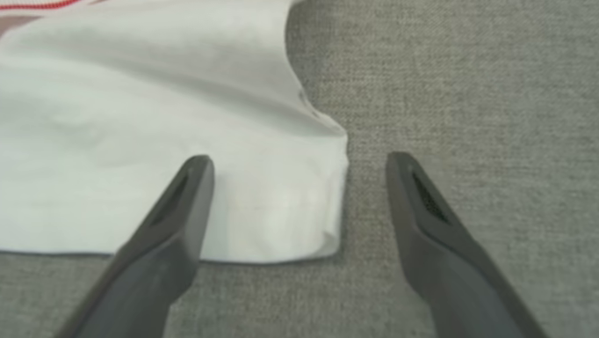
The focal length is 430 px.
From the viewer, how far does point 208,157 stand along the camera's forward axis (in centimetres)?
10.1

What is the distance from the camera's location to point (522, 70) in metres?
0.115

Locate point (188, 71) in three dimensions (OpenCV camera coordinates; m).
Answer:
(-0.030, -0.026, 0.115)

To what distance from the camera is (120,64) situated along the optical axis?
0.120 m

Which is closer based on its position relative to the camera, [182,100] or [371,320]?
[371,320]

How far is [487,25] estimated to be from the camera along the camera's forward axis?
123 millimetres

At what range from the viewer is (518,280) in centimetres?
9.5

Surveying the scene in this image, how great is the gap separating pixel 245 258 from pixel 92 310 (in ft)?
0.131

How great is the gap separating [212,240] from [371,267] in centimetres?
3.7

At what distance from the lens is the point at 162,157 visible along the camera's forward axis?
0.113 metres

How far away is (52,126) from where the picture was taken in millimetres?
117

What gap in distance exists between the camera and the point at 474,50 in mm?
119

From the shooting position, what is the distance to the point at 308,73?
4.78 inches

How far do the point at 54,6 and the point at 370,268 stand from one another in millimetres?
126

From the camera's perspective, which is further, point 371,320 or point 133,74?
point 133,74

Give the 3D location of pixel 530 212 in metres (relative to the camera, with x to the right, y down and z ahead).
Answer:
(0.052, 0.010, 0.100)

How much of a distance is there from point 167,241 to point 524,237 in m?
0.076

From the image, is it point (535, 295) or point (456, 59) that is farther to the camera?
point (456, 59)

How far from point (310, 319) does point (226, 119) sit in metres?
0.054

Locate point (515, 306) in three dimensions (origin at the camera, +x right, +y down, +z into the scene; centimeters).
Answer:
(3.3, 2.1, 7.0)

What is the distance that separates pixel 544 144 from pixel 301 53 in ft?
0.220
